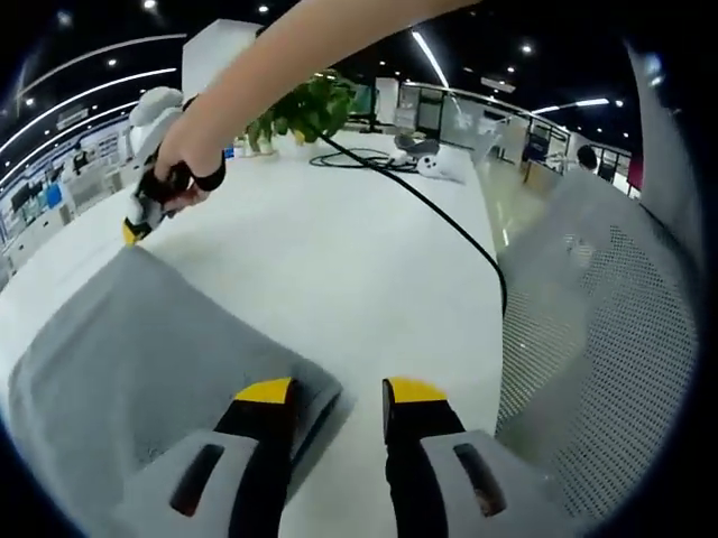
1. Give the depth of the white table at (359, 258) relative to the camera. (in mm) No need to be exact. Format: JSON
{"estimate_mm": 248}
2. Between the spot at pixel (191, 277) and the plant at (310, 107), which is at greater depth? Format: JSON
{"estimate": "plant at (310, 107)"}
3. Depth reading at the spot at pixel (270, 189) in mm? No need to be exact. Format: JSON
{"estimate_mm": 416}
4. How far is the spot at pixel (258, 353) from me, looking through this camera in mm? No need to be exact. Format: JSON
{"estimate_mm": 148}
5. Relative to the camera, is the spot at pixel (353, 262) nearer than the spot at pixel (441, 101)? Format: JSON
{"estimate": true}
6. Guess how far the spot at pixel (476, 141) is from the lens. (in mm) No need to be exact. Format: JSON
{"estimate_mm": 5031}
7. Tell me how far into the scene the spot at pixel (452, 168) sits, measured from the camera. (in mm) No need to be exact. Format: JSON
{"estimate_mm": 540}
